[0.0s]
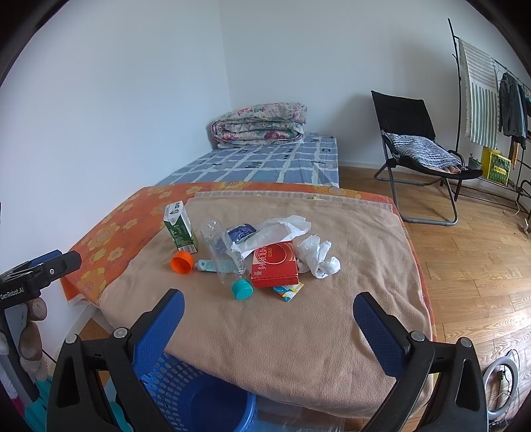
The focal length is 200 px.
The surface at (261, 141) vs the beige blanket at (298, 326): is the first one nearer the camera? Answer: no
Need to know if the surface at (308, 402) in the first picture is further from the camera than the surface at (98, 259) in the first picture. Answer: no
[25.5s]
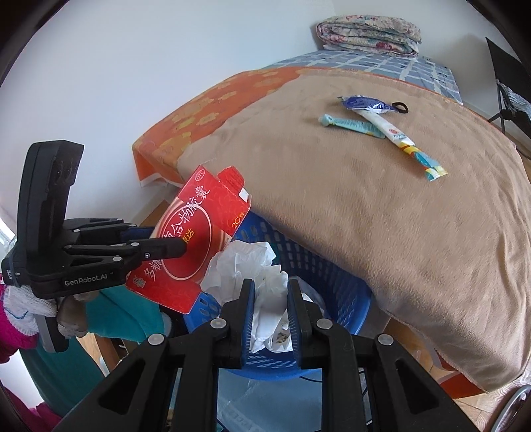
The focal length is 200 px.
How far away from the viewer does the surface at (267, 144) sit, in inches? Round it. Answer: 12 inches
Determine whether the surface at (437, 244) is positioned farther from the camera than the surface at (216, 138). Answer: no
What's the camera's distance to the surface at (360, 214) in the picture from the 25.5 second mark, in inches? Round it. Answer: 8 inches
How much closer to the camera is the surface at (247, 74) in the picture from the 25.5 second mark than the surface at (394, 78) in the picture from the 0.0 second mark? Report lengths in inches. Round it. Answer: 17 inches
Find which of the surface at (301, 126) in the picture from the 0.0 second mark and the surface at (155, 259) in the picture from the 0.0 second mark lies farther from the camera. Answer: the surface at (301, 126) in the picture from the 0.0 second mark
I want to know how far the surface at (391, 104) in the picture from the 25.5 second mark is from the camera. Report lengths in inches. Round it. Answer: 12 inches
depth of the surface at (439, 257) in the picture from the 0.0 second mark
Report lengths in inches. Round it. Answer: 29 inches
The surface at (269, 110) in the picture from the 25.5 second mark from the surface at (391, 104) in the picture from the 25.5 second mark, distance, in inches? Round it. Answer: 10 inches
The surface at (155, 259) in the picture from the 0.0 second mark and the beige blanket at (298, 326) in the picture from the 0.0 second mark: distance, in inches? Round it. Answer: 14 inches
